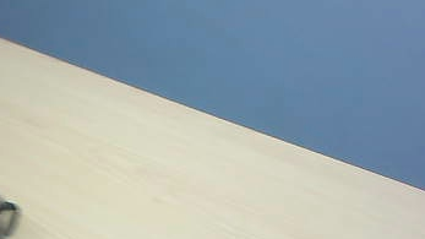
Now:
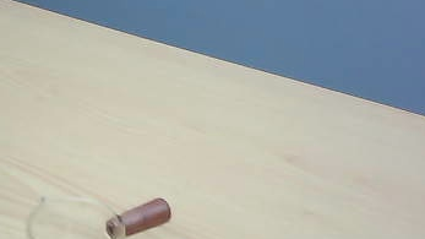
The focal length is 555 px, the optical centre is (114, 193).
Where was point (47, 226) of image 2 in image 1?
out of view
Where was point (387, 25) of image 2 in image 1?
out of view
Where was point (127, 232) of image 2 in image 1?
out of view
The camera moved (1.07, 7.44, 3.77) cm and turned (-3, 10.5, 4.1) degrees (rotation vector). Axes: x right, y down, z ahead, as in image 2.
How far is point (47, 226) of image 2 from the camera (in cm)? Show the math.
Same point in image 1: out of view, so can't triangulate
Depth ≈ 41.3 cm
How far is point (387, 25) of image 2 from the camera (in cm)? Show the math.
Same point in image 1: out of view, so can't triangulate
Depth ≈ 105.5 cm
